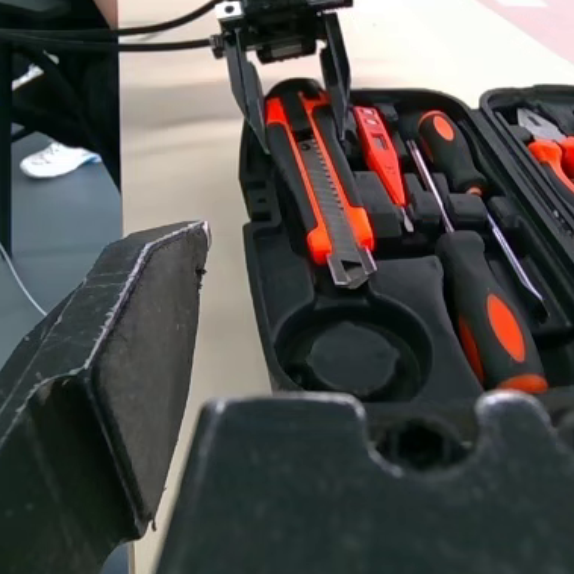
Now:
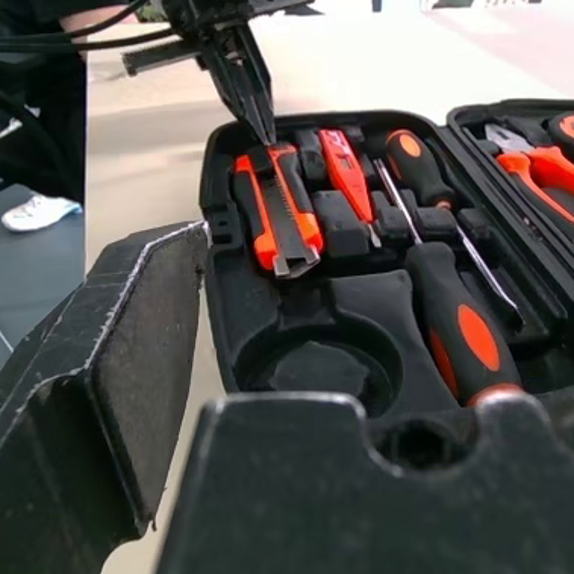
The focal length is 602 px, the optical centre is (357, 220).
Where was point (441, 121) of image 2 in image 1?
[474, 104]
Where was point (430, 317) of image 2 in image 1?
[460, 305]
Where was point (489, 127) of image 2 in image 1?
[521, 112]
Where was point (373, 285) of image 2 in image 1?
[405, 270]
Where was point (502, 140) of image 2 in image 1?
[533, 126]
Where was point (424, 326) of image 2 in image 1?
[454, 313]
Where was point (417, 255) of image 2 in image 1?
[448, 242]
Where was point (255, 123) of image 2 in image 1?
moved
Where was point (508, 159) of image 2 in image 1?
[539, 148]
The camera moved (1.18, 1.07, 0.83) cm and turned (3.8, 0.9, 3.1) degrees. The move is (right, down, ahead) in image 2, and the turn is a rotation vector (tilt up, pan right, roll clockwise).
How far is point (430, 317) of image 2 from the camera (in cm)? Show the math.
In image 1: (460, 305)
Lens distortion: small
Without the rotation = (460, 305) rotated by (-3.8, -0.9, -3.1) degrees = (457, 340)
Parallax in x = 457 − 430 = 27 px
Pixels from centre = 457 − 357 = 100 px
Depth = (focal length × move right − pixels from centre × move ahead) ÷ parallax = (602 × 1.18 − 100 × 0.83) ÷ 27 = (710.36 − 83) ÷ 27 = 627.36 ÷ 27 = 23.2 cm
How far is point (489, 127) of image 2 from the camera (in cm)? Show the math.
In image 1: (521, 112)
Lens distortion: small
Without the rotation = (521, 112) rotated by (-3.8, -0.9, -3.1) degrees = (504, 145)
Parallax in y = 145 − 127 = 18 px
Pixels from centre = 145 − 220 = -75 px
Depth = (focal length × move down − pixels from centre × move ahead) ÷ parallax = (602 × 1.07 − (-75) × 0.83) ÷ 18 = (644.14 − (-62.25)) ÷ 18 = 706.39 ÷ 18 = 39.2 cm
